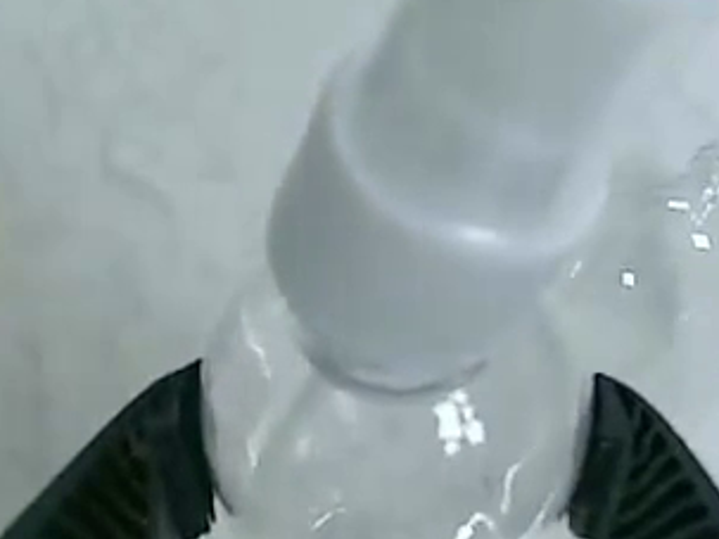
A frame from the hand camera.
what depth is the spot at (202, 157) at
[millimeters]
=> Around 248 millimeters.
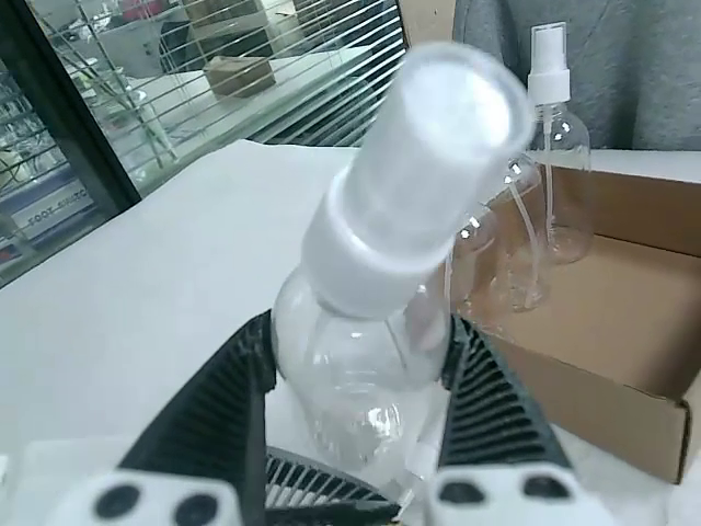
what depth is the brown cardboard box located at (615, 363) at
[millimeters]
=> Around 267 millimeters.
